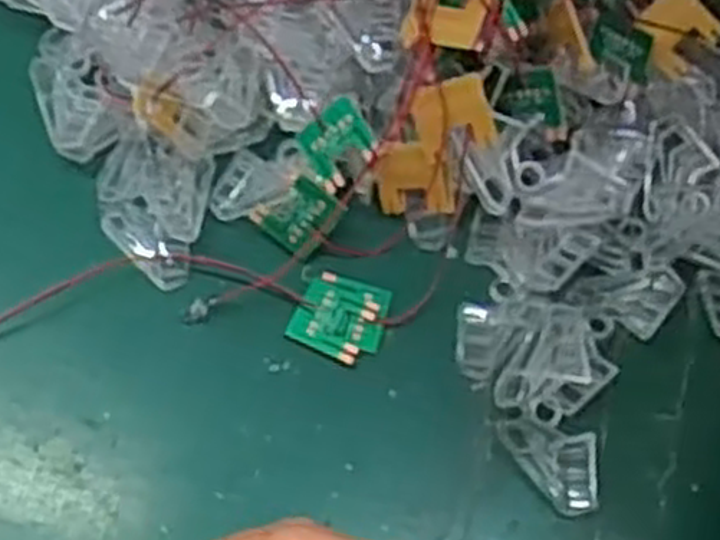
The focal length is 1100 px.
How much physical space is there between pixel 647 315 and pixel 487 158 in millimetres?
79

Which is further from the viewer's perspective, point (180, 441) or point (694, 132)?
point (694, 132)

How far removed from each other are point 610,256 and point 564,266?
0.02m

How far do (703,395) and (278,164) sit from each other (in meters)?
0.17

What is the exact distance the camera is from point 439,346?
383 mm

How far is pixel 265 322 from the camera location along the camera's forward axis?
378 millimetres

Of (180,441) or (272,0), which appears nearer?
(180,441)

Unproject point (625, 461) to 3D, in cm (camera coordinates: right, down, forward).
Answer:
(9.0, 6.5, 37.5)

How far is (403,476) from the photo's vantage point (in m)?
0.36

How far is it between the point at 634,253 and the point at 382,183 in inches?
3.62

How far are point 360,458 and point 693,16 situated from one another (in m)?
0.20

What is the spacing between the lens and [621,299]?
39.2 cm

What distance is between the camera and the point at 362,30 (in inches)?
15.56

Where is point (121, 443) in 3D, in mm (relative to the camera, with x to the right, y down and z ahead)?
(-79, 58, 358)

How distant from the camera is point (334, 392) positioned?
372 millimetres

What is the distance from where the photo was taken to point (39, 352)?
367mm

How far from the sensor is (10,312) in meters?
0.37

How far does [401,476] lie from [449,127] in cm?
11.8

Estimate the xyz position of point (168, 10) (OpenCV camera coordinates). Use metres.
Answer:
(-0.069, -0.093, 0.394)

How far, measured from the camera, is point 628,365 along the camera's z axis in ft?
1.27
